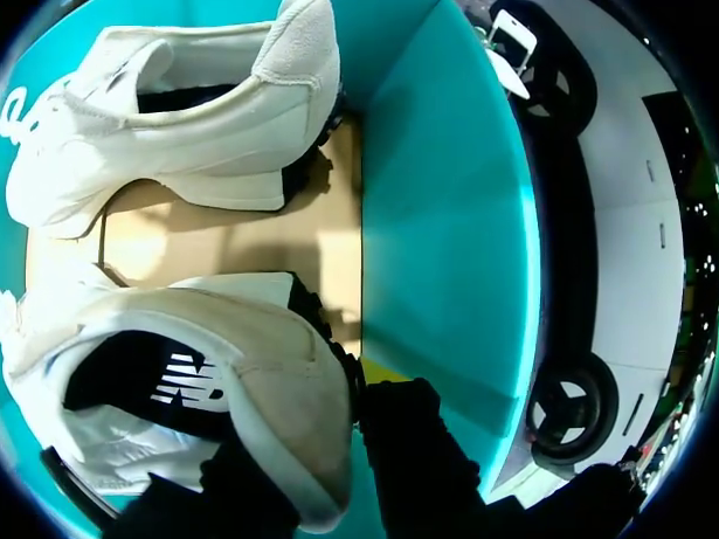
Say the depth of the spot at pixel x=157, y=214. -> 0.130 metres
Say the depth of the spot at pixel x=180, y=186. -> 0.112 metres
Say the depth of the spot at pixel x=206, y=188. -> 0.120 metres
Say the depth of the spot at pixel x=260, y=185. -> 0.130 metres
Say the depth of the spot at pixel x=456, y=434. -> 0.081 metres
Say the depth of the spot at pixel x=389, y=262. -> 0.146 metres
